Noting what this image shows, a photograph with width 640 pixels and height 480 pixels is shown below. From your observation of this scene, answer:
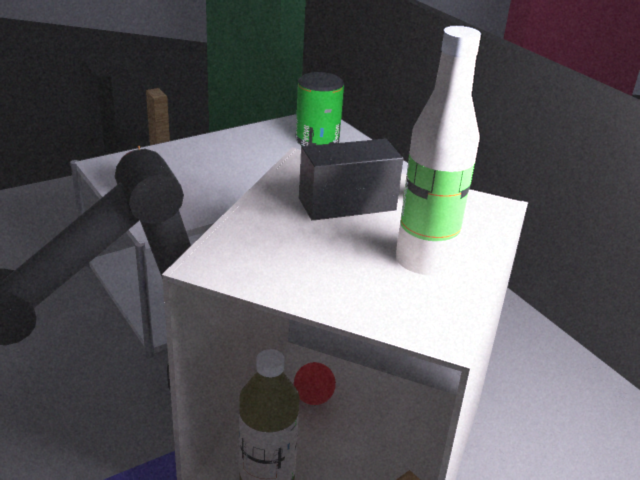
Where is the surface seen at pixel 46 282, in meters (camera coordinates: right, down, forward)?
(-0.307, 0.048, 0.842)

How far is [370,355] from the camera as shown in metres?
1.116

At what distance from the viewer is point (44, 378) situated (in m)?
1.039

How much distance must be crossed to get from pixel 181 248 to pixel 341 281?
0.256 metres

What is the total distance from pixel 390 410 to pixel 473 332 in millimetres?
384

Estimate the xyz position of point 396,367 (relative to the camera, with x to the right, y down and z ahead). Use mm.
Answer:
(112, 186, 1098)

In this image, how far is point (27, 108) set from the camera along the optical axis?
3.326m

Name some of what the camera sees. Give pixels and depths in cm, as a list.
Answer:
- can (319, 108): 119.5 cm
- box (349, 178): 78.8 cm

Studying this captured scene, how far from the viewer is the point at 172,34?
4193mm

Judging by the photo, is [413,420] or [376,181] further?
[413,420]

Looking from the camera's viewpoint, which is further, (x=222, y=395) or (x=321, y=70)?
(x=321, y=70)

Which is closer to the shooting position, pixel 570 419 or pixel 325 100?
pixel 570 419

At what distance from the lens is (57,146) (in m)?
3.040

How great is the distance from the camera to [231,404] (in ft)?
3.140

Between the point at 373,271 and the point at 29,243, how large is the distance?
0.802 m

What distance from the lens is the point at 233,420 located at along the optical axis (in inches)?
38.57

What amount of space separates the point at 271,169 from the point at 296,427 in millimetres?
301

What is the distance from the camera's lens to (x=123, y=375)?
1.052 m
